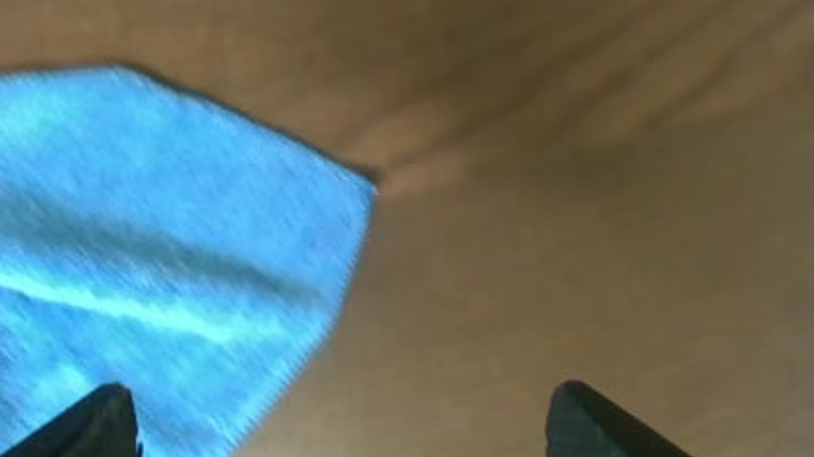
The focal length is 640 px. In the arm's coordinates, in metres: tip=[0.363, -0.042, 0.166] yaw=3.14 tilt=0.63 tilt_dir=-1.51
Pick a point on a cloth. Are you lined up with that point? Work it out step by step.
Cloth: at (30, 235)
Where the gripper would land, going straight down: (353, 369)
Offset right in the image ~ -0.134 m
Offset up in the image ~ 0.054 m
Image right, in the arm's axes = (cos(yaw), sin(yaw)) = (cos(3.14), sin(3.14)) = (-1.000, 0.002)
Image up, in the arm's axes = (-sin(yaw), cos(yaw)) = (-0.002, -1.000)
Move = offset right * image right + offset up * image up = -0.134 * (-1.000, 0.002) + 0.054 * (-0.002, -1.000) = (0.134, -0.054) m
New position = tip + move = (0.363, -0.042) + (0.134, -0.054) = (0.497, -0.096) m
Distance to move = sqrt(0.134**2 + (-0.054)**2) = 0.144 m
Lined up (within 0.02 m)? 0.144 >= 0.02, so no
